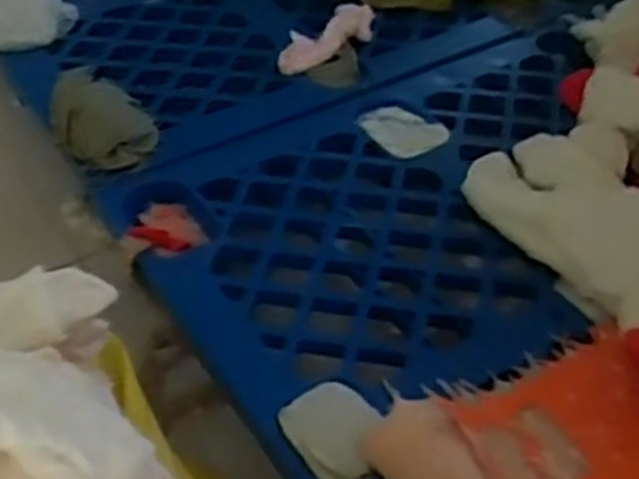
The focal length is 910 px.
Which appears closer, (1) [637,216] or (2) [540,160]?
(1) [637,216]

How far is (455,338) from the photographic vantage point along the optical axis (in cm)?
118.2

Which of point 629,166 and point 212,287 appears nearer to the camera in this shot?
point 212,287

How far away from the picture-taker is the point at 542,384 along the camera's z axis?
3.519 feet

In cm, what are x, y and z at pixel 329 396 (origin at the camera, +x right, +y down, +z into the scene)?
(1.2, 18.0, 104.5)

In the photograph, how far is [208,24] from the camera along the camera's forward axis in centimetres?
179.9

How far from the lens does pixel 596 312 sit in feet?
3.861

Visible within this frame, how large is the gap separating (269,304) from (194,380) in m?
0.153

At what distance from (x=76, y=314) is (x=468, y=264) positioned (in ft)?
1.881

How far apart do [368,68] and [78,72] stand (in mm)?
524

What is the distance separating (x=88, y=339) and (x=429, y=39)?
3.393 feet

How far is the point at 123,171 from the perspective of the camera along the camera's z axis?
1428mm

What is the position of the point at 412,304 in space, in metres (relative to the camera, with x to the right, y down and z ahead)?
(0.125, 0.087, 1.205)

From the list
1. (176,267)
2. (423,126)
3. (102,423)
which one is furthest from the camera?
(423,126)

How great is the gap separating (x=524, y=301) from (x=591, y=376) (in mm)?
185

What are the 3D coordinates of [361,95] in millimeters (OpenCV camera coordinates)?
(74, -253, 1590)

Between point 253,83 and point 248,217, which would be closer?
point 248,217

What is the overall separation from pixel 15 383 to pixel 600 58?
114.3cm

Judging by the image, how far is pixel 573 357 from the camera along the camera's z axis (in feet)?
3.628

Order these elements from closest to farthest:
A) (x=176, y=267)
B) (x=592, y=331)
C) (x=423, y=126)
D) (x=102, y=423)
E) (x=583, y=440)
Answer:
1. (x=102, y=423)
2. (x=583, y=440)
3. (x=592, y=331)
4. (x=176, y=267)
5. (x=423, y=126)

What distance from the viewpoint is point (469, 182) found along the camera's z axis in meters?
1.362

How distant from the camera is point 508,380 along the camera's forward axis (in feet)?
3.546

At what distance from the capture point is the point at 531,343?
1152mm
